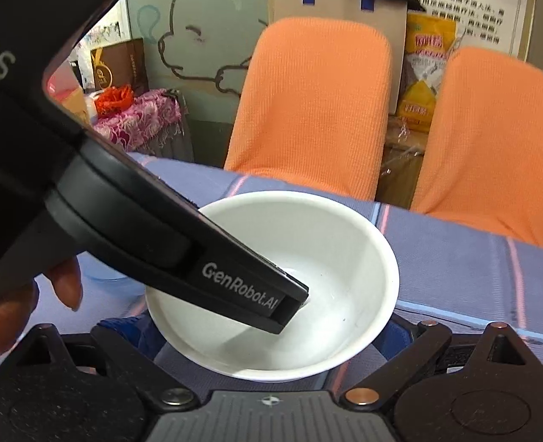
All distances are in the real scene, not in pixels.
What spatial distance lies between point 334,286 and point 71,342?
0.124m

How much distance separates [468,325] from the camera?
0.710 feet

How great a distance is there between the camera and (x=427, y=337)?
0.080m

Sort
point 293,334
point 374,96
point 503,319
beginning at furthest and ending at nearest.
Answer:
point 374,96, point 503,319, point 293,334

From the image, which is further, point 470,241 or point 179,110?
point 179,110

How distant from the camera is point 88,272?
272mm

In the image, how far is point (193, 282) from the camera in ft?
0.256

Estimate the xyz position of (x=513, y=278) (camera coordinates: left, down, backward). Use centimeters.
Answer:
(-24.4, 5.6, -24.6)

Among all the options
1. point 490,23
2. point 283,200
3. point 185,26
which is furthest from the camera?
point 185,26

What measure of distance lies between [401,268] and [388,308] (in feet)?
0.575

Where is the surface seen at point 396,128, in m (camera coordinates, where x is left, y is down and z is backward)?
(-0.398, -0.294, -0.924)

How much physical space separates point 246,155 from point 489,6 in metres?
1.012

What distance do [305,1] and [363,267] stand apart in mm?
1000

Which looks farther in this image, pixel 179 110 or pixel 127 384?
pixel 179 110

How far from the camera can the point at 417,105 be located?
0.935 metres

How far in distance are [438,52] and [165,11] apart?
123.9cm

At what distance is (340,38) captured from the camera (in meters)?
0.637

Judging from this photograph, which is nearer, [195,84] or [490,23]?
[490,23]

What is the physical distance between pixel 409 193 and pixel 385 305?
0.969m

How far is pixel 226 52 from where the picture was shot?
4.265ft

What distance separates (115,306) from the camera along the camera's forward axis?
0.246 m

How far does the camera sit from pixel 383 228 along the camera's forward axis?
1.015 ft

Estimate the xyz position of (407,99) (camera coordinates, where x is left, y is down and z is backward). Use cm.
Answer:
(-45.6, -41.0, -93.7)
